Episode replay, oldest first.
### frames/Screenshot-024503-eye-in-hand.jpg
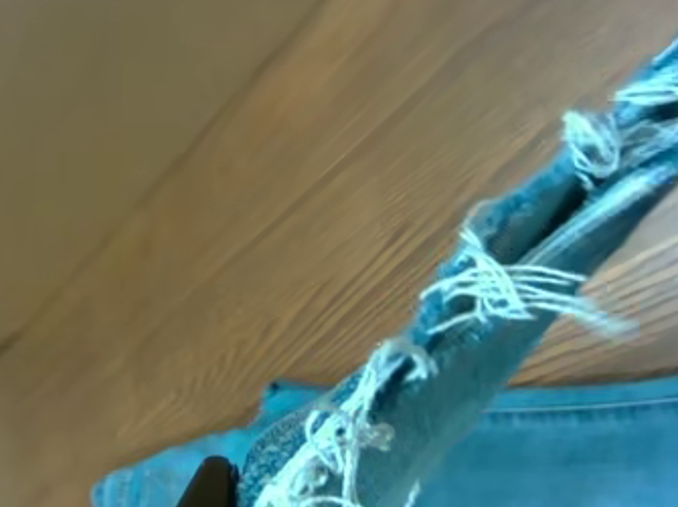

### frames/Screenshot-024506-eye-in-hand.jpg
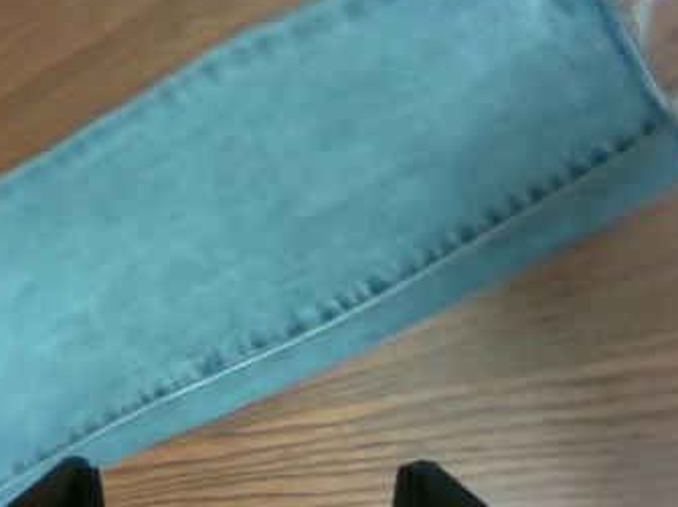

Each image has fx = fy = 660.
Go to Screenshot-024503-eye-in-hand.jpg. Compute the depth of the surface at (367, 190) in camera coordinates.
24.7 inches
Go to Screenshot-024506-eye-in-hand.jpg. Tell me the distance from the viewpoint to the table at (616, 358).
11.5 inches
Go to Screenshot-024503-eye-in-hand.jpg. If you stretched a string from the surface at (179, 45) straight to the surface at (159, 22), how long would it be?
1.6 inches
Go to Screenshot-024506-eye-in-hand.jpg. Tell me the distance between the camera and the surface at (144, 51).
12.6 inches
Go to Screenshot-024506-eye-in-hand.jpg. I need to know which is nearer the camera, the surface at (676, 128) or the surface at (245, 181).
the surface at (676, 128)
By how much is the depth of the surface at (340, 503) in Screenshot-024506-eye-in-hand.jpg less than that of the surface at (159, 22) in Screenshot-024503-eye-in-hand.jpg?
10.5 inches
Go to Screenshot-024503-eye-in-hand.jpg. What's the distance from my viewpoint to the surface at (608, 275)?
19.3 inches
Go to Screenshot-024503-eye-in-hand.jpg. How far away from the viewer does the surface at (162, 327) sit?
31.9 inches
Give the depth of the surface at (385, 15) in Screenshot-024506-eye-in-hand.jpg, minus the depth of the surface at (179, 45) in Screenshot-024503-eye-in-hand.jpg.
-13.7 inches
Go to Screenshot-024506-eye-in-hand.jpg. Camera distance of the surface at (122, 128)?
13.0 inches
